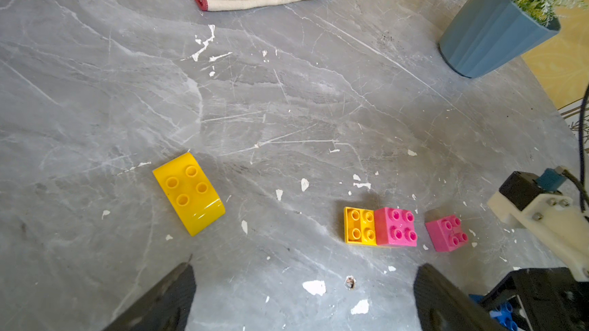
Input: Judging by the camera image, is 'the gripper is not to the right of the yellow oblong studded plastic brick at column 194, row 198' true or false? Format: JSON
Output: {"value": "false"}
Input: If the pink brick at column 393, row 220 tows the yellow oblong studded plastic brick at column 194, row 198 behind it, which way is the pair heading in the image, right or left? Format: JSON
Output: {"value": "right"}
